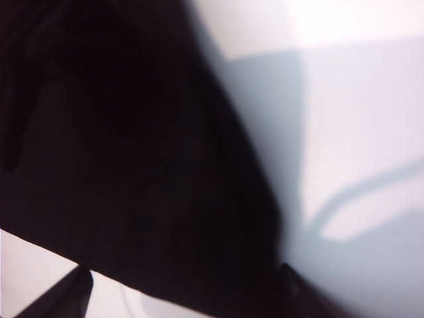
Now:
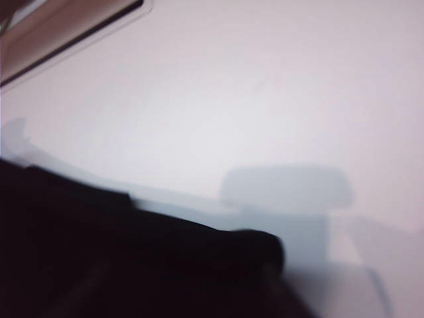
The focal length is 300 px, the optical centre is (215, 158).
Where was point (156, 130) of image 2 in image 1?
out of view
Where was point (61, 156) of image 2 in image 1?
out of view
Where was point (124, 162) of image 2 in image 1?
out of view
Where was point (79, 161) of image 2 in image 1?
out of view
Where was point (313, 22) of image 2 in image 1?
out of view
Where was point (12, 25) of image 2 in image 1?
out of view
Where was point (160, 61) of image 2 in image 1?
out of view
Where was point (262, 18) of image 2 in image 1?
out of view
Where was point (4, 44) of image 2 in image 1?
out of view
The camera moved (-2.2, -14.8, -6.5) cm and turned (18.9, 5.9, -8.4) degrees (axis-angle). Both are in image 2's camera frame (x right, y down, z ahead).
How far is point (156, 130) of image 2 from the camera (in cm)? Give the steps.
Match in image 1: out of view, so can't triangulate
Depth ≈ 29.2 cm
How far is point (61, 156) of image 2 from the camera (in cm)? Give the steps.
Match in image 1: out of view, so can't triangulate
Depth ≈ 37.1 cm
